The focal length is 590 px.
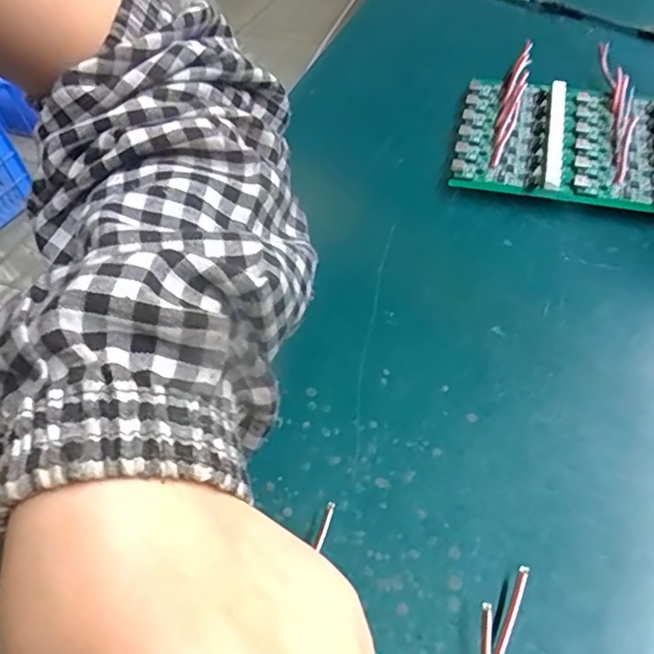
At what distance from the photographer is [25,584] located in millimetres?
127

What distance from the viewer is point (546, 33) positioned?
431 millimetres

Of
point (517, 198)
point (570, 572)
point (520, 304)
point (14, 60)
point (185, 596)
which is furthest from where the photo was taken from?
point (517, 198)

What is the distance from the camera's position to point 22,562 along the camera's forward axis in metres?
0.130

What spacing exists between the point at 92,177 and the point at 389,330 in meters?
0.138

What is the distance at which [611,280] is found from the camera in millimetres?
277

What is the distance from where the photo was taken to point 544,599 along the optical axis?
0.192m

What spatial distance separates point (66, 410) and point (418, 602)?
5.05 inches

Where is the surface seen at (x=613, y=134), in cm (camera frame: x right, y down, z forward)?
(15.7, -10.5, 32.5)

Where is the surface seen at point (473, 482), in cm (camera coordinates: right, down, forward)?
(5.5, 5.9, 22.0)

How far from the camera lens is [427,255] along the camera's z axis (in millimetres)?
293

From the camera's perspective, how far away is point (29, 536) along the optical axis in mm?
132

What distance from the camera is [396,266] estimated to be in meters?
0.289

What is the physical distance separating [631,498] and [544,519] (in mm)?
32

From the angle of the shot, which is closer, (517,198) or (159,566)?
(159,566)

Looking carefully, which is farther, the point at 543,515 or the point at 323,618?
the point at 543,515

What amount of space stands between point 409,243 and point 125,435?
191mm

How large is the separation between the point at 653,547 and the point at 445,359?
104mm

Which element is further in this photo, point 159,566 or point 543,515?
point 543,515

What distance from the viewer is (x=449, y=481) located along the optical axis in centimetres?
22.1

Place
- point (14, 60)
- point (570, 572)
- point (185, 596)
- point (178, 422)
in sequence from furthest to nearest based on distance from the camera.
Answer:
point (14, 60) > point (570, 572) > point (178, 422) > point (185, 596)

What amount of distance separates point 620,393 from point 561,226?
3.83 inches

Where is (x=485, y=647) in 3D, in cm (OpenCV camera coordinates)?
(4.8, 9.7, 17.6)
